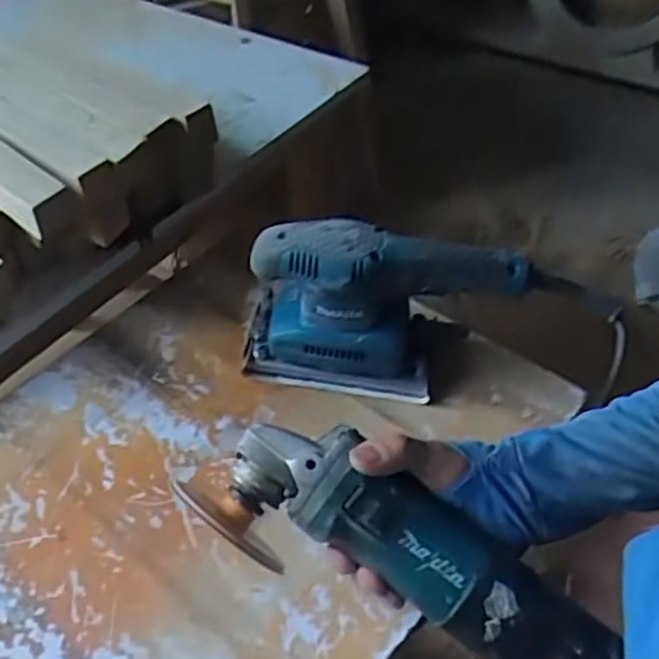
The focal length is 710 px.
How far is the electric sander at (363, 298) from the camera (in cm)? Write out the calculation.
Opposite edges: (252, 244), (529, 288)
Actual size ≈ 26.1 cm
Apparent size = √((529 - 252)² + (288 - 244)²) = 280 px
Distance from the camera = focal length × actual size / apparent size = 710 × 26.1 / 280 = 66.2 cm
